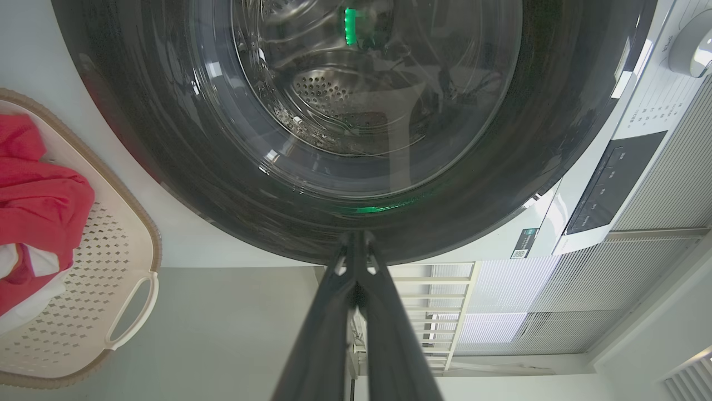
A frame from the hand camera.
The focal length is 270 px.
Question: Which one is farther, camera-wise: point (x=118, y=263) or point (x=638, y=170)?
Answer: Point (x=118, y=263).

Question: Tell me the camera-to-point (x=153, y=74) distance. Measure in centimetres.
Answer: 24.0 cm.

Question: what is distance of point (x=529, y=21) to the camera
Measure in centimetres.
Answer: 22.3 cm.

